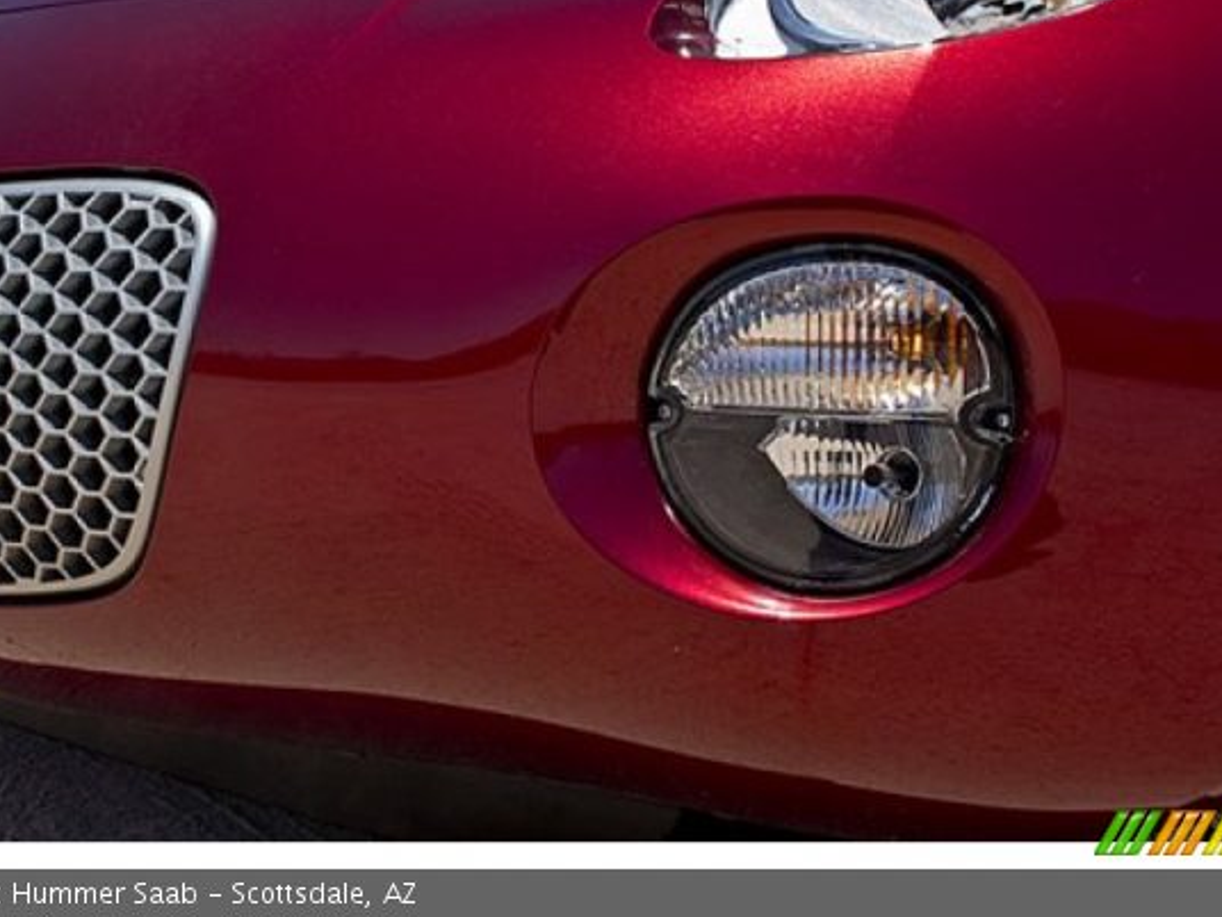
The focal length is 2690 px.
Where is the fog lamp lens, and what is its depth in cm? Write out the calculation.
Pixel: (835, 418)
Endpoints: (657, 445), (1013, 386)
Span in the image = √((1013 - 657)² + (445 - 386)²) = 361 px
Real span ≈ 15.8 cm
Distance = focal length × real span / span in the image = 2690 × 15.8 / 361 = 117.7 cm
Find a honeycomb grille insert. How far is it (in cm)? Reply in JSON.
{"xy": [14, 377], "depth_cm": 129.6}
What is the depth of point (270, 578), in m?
1.232
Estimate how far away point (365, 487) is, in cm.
120.8
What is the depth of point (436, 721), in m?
1.230
